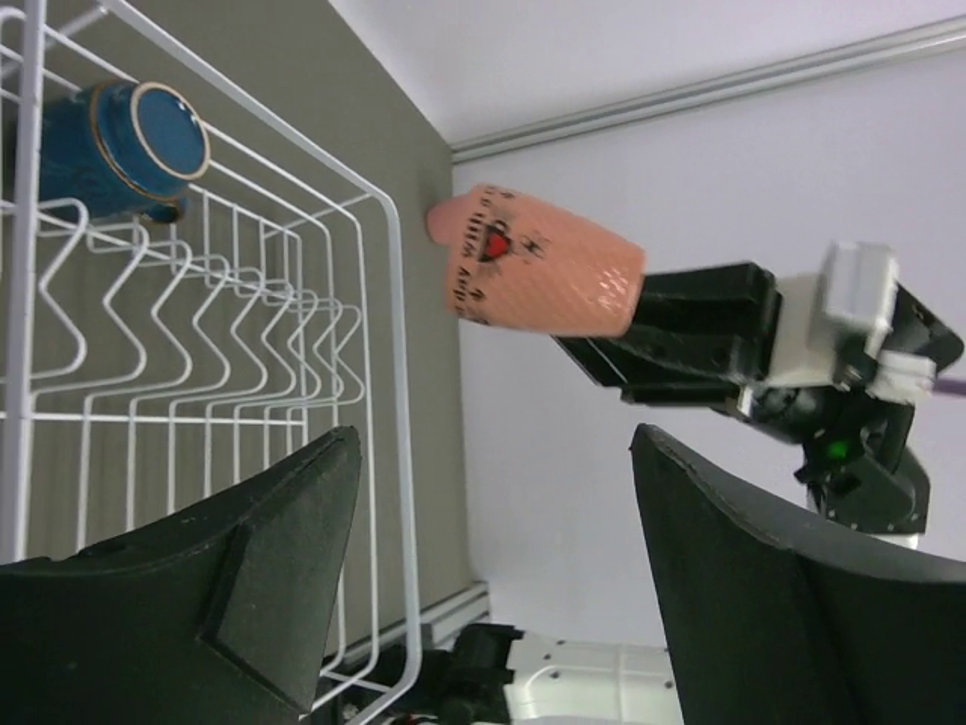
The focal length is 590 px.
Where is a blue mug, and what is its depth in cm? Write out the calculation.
Position in the image: (126, 147)
Edge pixels: (121, 214), (129, 83)
Span in pixels = √((129 - 121)² + (214 - 83)²) = 131 px
Actual span ≈ 6.9 cm
Depth = focal length × actual span / span in pixels = 590 × 6.9 / 131 = 31.1 cm
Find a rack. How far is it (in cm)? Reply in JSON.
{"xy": [183, 354], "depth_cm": 40.5}
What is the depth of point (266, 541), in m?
0.091
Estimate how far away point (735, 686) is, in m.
0.084
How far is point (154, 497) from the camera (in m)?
0.391
